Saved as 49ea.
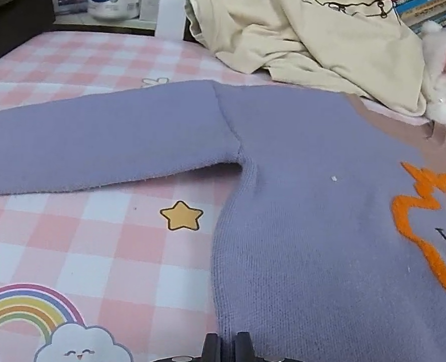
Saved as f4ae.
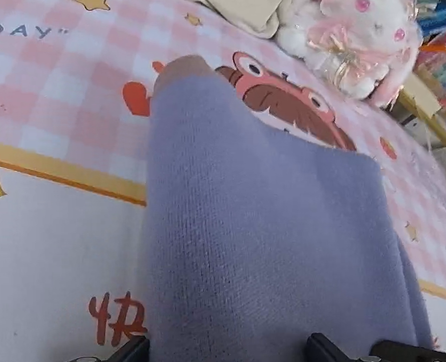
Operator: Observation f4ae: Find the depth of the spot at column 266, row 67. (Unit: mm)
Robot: 382 mm
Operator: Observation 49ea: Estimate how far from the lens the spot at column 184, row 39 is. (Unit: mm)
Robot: 485 mm
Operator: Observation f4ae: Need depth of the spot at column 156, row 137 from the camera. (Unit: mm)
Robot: 170 mm
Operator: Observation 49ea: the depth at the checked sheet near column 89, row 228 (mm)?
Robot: 200 mm
